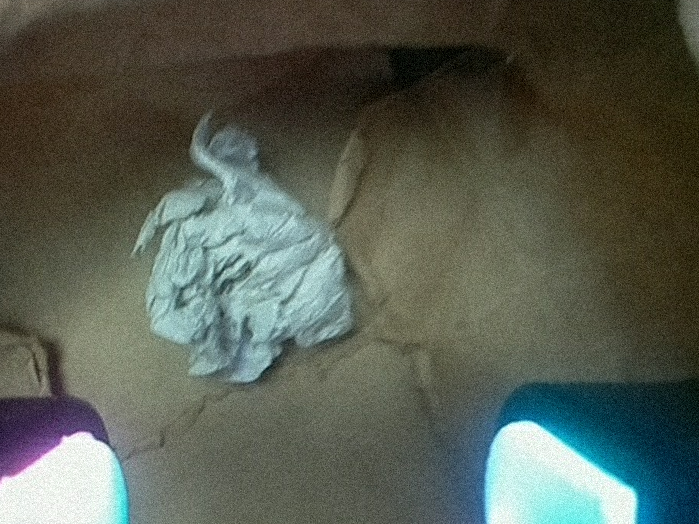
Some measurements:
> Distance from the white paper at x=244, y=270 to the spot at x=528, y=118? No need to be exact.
As the crow flies, the spot at x=528, y=118 to the white paper at x=244, y=270 is 9 centimetres.
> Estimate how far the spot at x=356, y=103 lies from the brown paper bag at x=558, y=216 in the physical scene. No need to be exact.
Straight-line distance, the brown paper bag at x=558, y=216 to the spot at x=356, y=103: 7 centimetres.
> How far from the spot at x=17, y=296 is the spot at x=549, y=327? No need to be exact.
A straight line from the spot at x=549, y=327 to the spot at x=17, y=296 would be 17 centimetres long.
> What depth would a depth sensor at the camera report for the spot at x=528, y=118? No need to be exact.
From where the picture was taken, the spot at x=528, y=118 is about 15 centimetres away.
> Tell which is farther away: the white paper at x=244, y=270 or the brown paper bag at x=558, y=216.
Between the white paper at x=244, y=270 and the brown paper bag at x=558, y=216, the more distant from the lens is the brown paper bag.
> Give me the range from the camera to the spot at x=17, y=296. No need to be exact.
From the viewpoint of this photo, the spot at x=17, y=296 is 14 centimetres away.
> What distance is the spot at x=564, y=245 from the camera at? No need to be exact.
Measured from the camera, the spot at x=564, y=245 is 16 centimetres away.
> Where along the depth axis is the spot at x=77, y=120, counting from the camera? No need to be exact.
Looking through the camera, the spot at x=77, y=120 is about 14 centimetres away.
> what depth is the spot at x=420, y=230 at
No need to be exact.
Seen from the camera, the spot at x=420, y=230 lies at a depth of 16 centimetres.
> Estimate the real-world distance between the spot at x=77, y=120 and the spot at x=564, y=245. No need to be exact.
Taking depth into account, the spot at x=77, y=120 and the spot at x=564, y=245 are 16 centimetres apart.
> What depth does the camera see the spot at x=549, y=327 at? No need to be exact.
Relative to the camera, the spot at x=549, y=327 sits at a depth of 16 centimetres.
